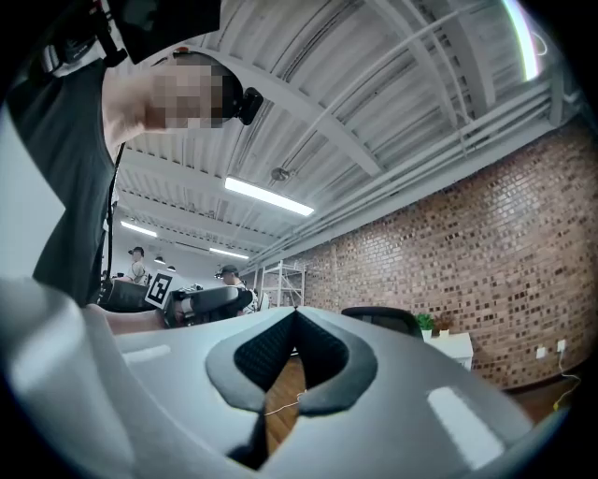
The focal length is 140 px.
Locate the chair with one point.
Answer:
(383, 319)

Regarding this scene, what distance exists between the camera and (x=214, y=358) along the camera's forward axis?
0.04m
